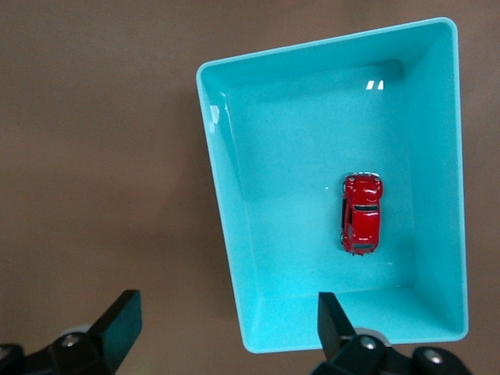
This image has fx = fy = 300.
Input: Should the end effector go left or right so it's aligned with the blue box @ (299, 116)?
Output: Easy: right.
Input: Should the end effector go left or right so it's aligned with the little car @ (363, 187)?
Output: Easy: right.
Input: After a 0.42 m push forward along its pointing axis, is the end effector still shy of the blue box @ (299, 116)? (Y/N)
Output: N
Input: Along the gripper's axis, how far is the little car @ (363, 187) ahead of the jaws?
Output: That'd be 8.1 in.
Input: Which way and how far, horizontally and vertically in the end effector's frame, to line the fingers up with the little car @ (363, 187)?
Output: Shift 5.8 in right and 1.5 in up.
